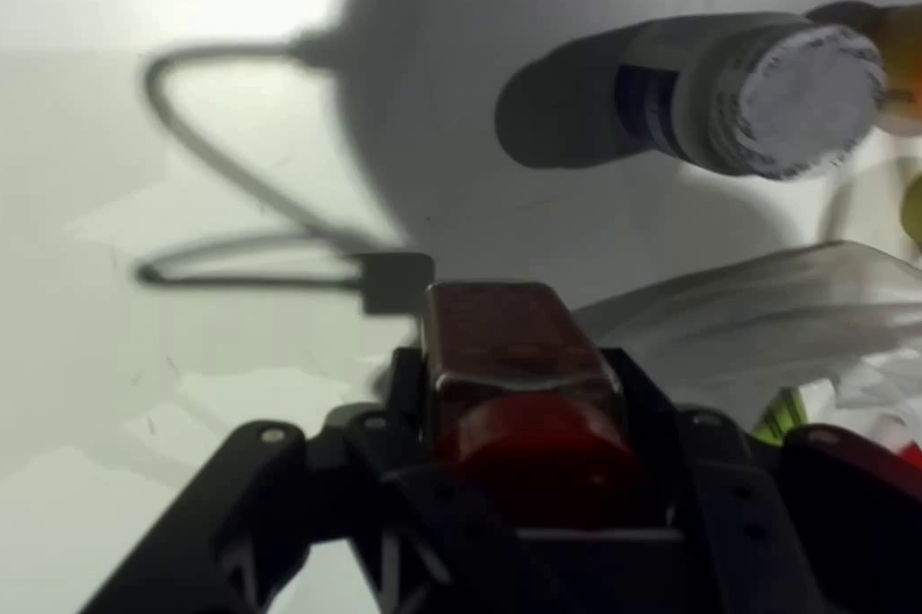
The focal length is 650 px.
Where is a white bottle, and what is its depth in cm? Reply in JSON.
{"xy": [748, 87], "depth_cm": 16.6}
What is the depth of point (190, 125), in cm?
24.6
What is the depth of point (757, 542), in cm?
8.6
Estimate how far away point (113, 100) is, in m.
0.241
